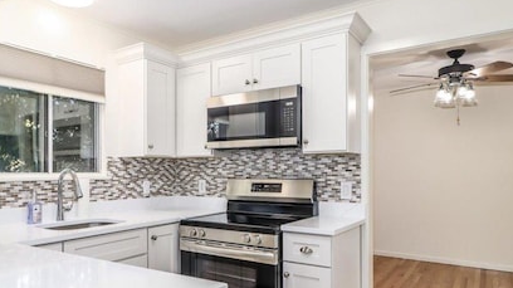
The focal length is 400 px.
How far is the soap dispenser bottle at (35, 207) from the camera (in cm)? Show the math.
Endpoints: (34, 189), (34, 224)
Real size ≈ 22.4 cm
Size in the image = 224 − 189 = 35 px
Distance from the camera = focal length × real size ÷ size in the image = 400 × 22.4 ÷ 35 = 256.0 cm
